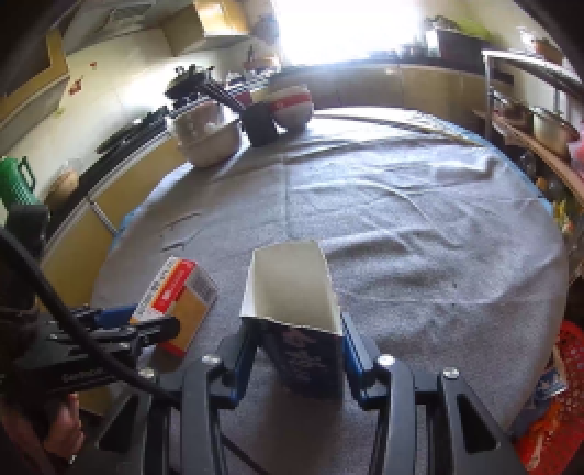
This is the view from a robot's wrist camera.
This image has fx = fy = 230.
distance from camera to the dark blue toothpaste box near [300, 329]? 7.9 centimeters
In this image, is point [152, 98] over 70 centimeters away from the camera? yes
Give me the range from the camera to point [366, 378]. 7.1 centimeters
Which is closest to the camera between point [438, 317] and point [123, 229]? point [438, 317]
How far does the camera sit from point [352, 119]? 48.7 centimeters
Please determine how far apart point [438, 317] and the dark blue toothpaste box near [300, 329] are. 12.8 centimeters
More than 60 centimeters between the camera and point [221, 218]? no
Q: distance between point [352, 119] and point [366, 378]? 58.7 centimeters
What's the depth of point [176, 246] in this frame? 29.8 centimeters
